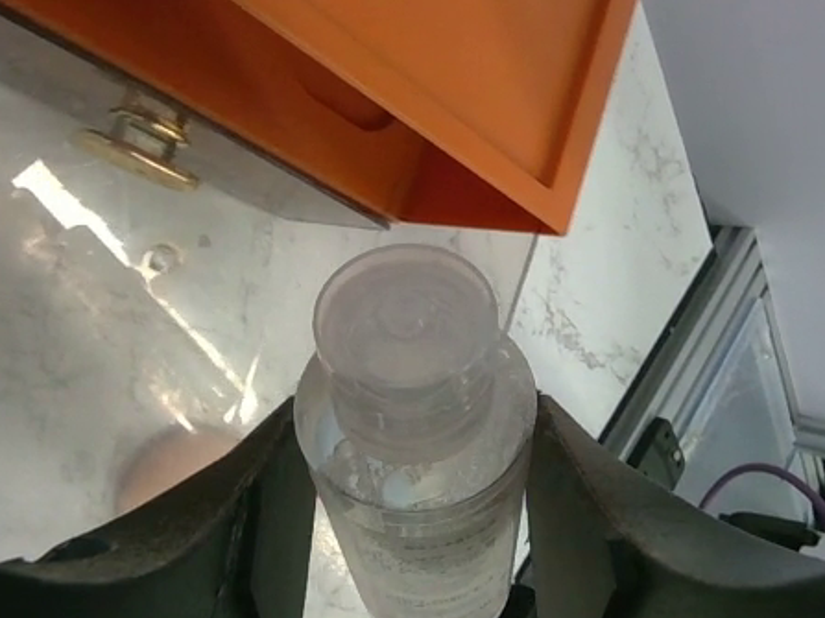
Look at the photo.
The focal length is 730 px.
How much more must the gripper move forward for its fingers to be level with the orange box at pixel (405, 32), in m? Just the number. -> 0.070
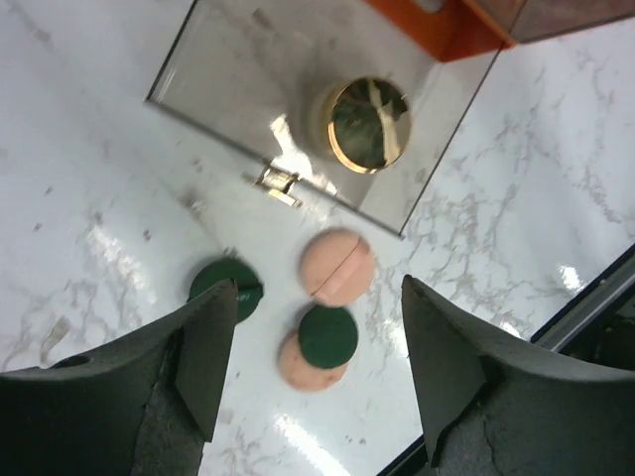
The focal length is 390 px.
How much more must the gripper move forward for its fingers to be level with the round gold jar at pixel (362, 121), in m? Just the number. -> 0.118
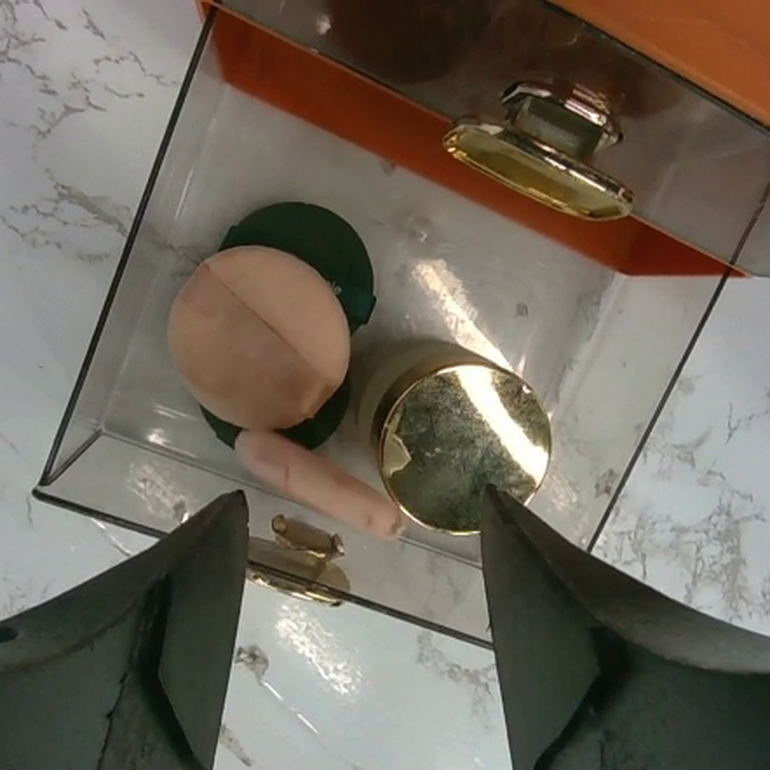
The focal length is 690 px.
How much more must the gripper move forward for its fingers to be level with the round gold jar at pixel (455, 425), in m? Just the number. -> 0.052
